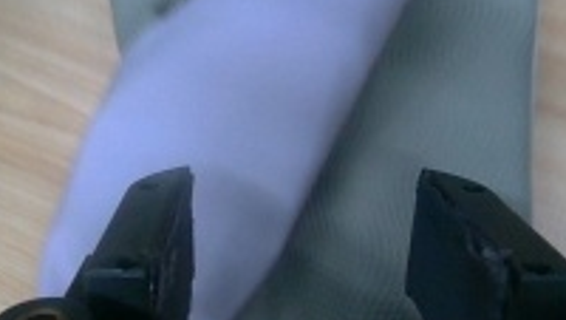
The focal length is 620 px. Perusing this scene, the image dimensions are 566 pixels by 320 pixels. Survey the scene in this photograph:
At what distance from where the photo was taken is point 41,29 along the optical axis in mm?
181

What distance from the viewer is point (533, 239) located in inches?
3.04

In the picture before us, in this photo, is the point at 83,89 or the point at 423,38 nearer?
the point at 423,38

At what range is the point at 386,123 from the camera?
4.65 inches

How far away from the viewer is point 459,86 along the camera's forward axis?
12.1cm

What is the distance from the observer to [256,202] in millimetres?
99

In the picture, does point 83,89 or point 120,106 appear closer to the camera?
point 120,106

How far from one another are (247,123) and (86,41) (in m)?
0.097

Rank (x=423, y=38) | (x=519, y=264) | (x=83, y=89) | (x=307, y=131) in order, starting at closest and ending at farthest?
(x=519, y=264) → (x=307, y=131) → (x=423, y=38) → (x=83, y=89)

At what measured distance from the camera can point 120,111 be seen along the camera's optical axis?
0.118 meters

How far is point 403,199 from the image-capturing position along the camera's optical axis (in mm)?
109

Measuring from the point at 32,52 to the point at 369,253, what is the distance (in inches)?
4.95

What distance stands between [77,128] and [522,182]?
11.3 cm

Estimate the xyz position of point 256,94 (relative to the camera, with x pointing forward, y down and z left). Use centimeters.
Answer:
(10.4, -1.1, 0.5)

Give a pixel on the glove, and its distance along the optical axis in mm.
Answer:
(324, 137), 104 mm

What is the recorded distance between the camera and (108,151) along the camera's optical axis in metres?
0.114

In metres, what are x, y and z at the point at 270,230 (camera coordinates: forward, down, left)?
(0.099, 0.011, 0.002)

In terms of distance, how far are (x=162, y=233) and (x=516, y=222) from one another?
0.046 meters
